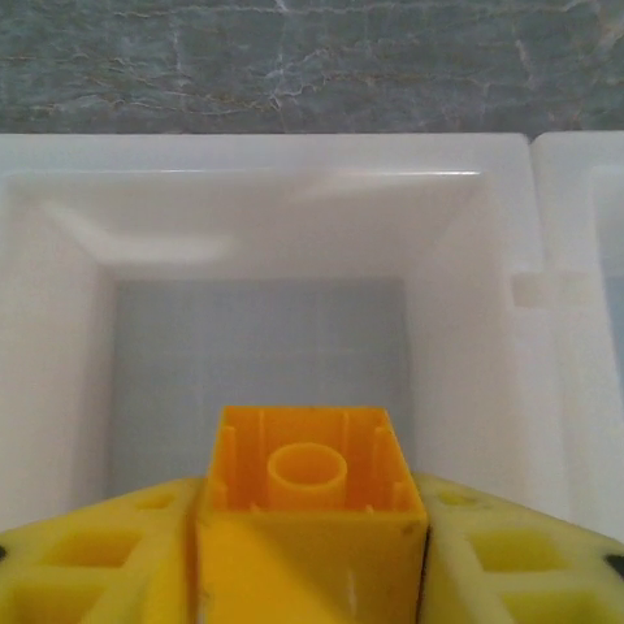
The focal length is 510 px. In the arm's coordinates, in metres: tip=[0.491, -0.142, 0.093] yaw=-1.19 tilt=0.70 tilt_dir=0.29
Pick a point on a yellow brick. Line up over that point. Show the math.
Yellow brick: pixel (310, 469)
Spot straight below the gripper: (296, 502)
Offset right in the image ≈ 0.003 m
Offset up in the image ≈ 0.006 m
Image right, in the arm's axes = (cos(yaw), sin(yaw)) = (cos(-1.19), sin(-1.19)) = (0.372, -0.928)
Image up, in the arm's axes = (-sin(yaw), cos(yaw)) = (0.928, 0.372)
Move = offset right × image right + offset up × image up = 0.003 × (0.372, -0.928) + 0.006 × (0.928, 0.372) = (0.007, -0.001) m
Target = tip + move = (0.491, -0.142) + (0.007, -0.001) = (0.498, -0.143) m
Distance to move = √(0.007² + (-0.001)²) = 0.007 m
Lined up before the move (within 0.02 m)? 0.007 < 0.02, so yes
